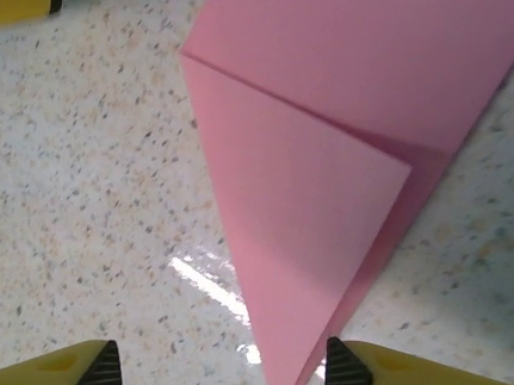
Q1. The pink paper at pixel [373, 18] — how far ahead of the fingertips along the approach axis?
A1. Around 82 millimetres to go.

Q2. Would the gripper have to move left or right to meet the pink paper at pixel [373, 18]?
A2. My answer: right.

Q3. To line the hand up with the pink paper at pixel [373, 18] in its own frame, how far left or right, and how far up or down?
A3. You'd move 46 millimetres to the right and 57 millimetres up.

